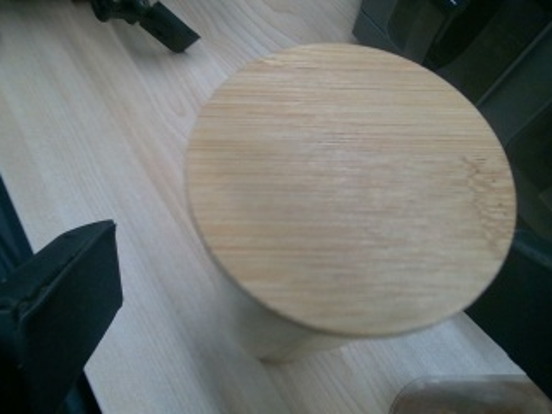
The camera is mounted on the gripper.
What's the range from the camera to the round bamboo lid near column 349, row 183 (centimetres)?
7.6
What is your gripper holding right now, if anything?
My gripper doesn't appear to be holding anything.
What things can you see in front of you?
I can see a container with a round wooden lid, a pale wood-grained surface, black gripper parts, some dark objects near the top, and part of a brownish rounded object at the bottom right.
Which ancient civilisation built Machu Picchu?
The Inca built Machu Picchu, in what is now Peru.
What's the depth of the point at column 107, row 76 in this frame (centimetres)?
27.4
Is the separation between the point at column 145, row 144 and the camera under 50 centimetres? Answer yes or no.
yes
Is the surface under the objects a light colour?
Yes, it is a pale, wood-grained surface.
